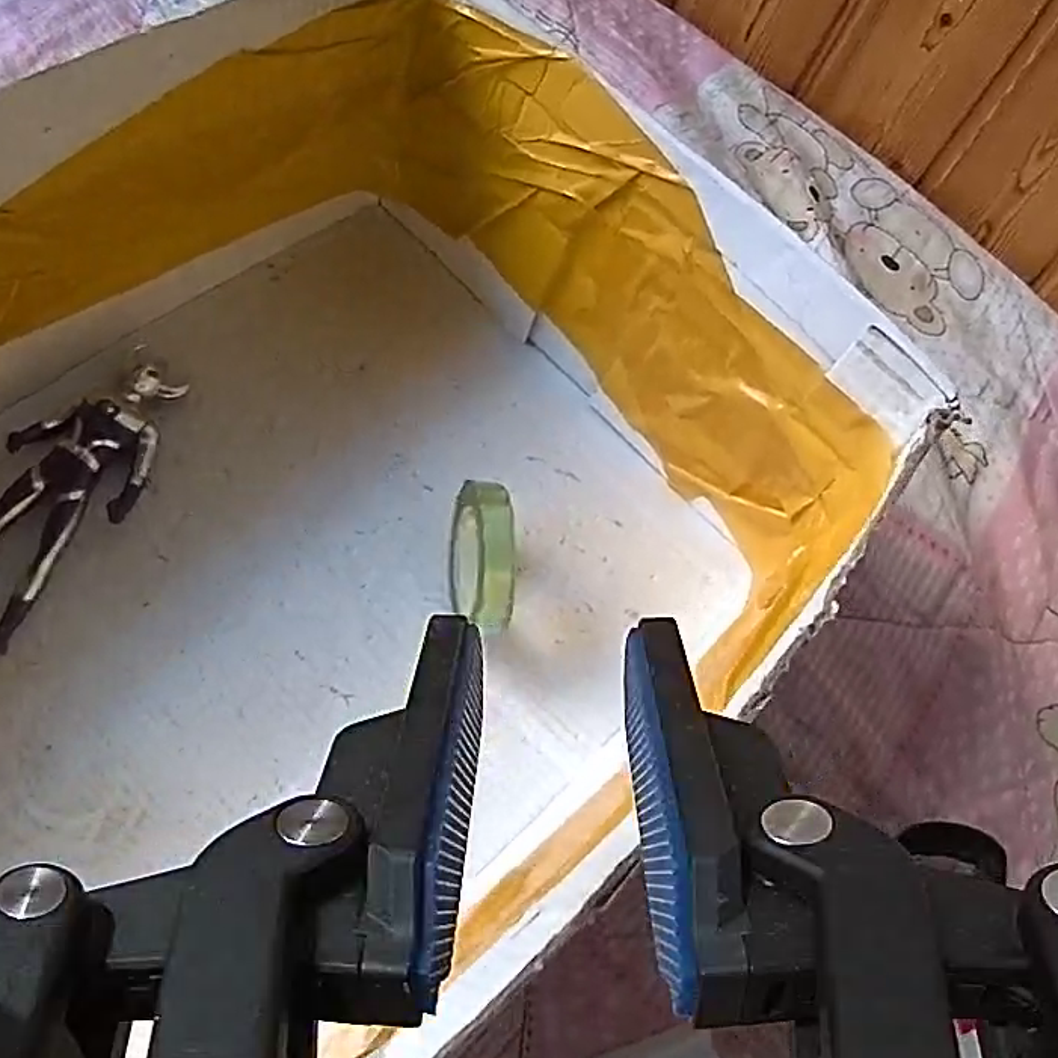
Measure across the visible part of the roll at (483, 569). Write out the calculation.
True size: about 4.4 cm
Endpoints: (483, 482), (483, 634)
Size in pixels = 634 - 482 = 152 px
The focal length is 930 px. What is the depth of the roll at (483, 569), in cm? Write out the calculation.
Distance = focal length * true size / size in pixels = 930 * 4.4 / 152 = 26.9 cm
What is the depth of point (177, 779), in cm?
23.6
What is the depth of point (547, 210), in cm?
31.0
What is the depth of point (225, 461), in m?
0.29
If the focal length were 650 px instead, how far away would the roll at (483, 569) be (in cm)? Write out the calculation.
Distance = focal length * true size / size in pixels = 650 * 4.4 / 152 = 18.8 cm
